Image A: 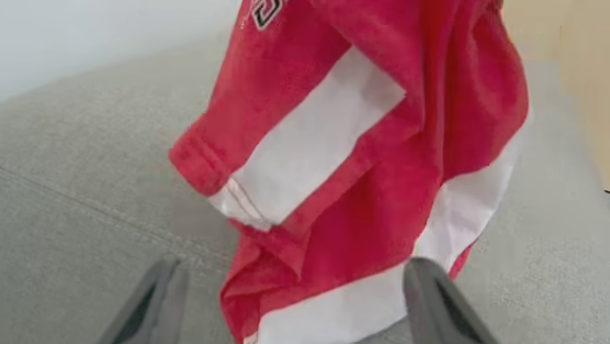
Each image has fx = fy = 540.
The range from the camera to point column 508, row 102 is 26 centimetres.
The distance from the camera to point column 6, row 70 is 58 centimetres.
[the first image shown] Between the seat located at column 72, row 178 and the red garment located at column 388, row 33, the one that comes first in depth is the red garment.
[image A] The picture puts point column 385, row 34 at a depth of 23 centimetres.
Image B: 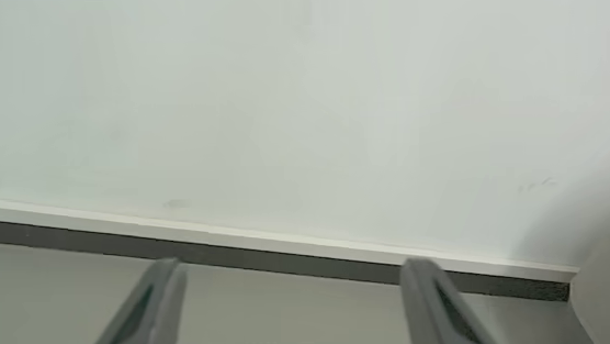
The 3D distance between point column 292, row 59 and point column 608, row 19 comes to 37 centimetres.
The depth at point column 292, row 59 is 65 centimetres.
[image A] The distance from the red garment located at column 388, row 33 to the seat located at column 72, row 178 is 25 centimetres.
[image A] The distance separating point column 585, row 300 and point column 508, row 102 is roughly 17 centimetres.
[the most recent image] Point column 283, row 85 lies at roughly 66 centimetres from the camera.
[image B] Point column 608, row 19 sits 66 centimetres from the camera.
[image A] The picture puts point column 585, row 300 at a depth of 35 centimetres.
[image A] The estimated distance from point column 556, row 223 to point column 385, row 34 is 26 centimetres.
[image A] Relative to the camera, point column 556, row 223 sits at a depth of 42 centimetres.
